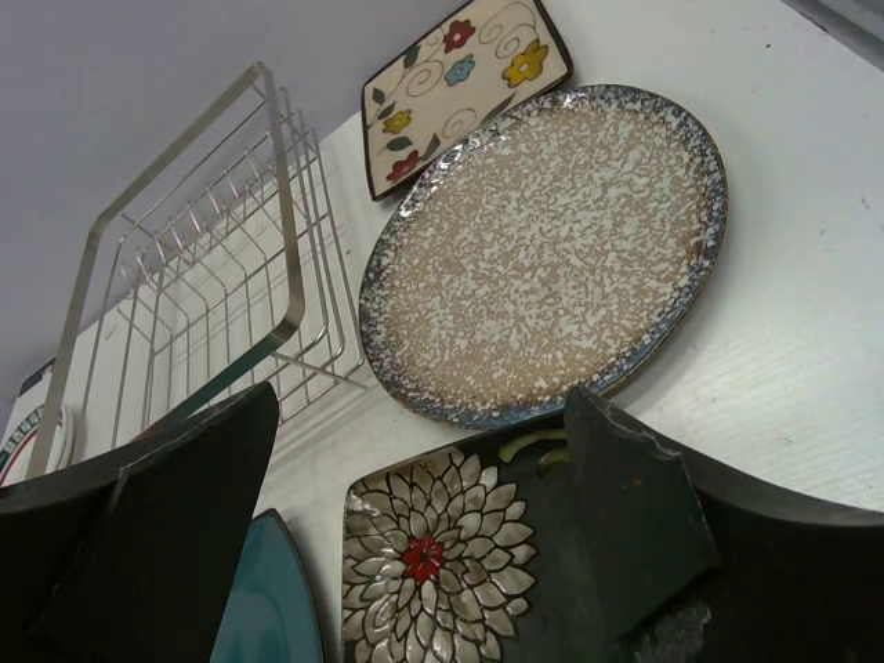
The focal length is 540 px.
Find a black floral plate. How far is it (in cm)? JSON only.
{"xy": [456, 553], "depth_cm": 31.4}
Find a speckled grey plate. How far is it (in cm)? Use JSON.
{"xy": [553, 249], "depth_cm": 37.3}
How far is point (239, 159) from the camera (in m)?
0.672
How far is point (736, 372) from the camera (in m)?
0.279
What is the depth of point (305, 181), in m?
0.640
